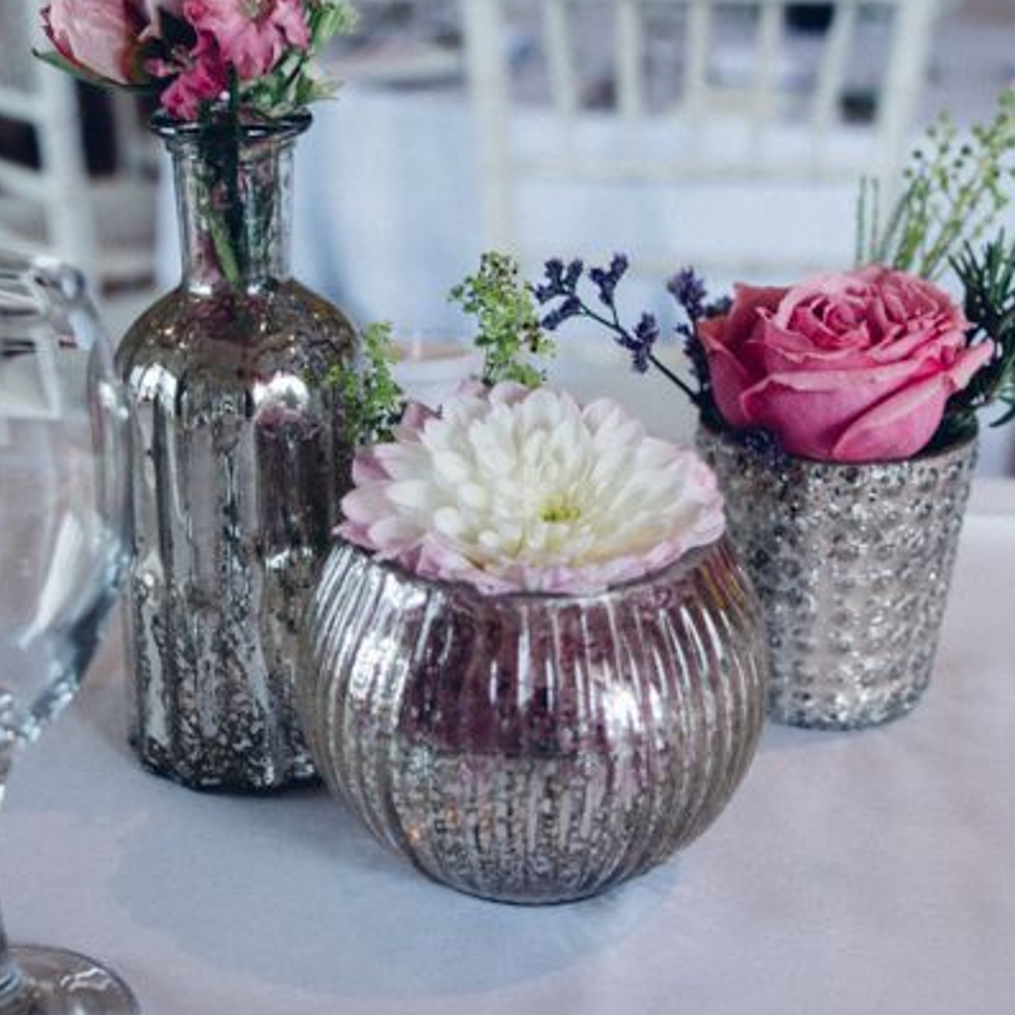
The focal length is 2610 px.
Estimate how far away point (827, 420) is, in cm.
59.6
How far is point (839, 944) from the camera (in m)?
0.556
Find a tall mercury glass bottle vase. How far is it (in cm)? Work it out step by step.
Pixel: (231, 471)
Endpoints: (216, 788), (241, 123)
Apparent size = √((241 - 216)² + (788 - 123)²) = 665 px
Physical size ≈ 14.9 cm
Distance = focal length · physical size / apparent size = 2610 · 14.9 / 665 = 58.5 cm
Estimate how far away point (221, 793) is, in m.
0.602
